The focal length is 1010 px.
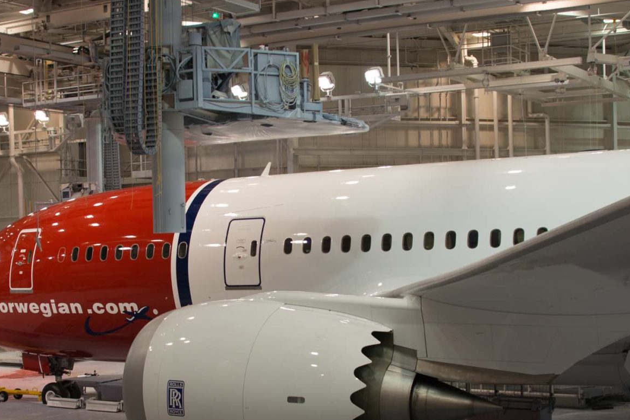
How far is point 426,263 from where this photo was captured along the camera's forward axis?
11905 mm

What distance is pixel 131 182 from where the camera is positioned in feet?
98.0

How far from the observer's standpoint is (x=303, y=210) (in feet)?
42.5

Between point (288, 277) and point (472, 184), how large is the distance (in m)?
2.60

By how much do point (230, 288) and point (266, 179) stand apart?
5.33 feet

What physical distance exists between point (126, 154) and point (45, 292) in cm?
1517

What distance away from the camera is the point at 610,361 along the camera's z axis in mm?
11184

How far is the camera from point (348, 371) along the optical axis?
9.32 metres

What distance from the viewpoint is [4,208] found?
34.1 m

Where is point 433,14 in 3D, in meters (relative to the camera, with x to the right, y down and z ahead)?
(2.22, -3.65, 19.25)

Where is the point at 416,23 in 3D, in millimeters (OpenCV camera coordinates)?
(1960, -3601, 19912)

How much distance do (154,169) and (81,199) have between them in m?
3.93

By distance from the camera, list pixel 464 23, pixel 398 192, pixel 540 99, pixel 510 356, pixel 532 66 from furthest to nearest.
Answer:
pixel 540 99 > pixel 464 23 > pixel 532 66 > pixel 398 192 > pixel 510 356

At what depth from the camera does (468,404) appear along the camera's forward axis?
932cm

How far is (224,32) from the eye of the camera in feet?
41.1

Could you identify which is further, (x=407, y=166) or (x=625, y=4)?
(x=625, y=4)

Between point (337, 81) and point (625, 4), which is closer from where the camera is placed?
point (625, 4)

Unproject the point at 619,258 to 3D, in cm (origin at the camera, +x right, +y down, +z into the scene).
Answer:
(233, 37, 778)

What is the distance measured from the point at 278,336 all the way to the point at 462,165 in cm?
400

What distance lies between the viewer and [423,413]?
9278mm

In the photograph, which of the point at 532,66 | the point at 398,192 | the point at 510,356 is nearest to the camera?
the point at 510,356

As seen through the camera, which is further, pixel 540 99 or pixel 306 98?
pixel 540 99

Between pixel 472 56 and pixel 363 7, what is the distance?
7.64 metres
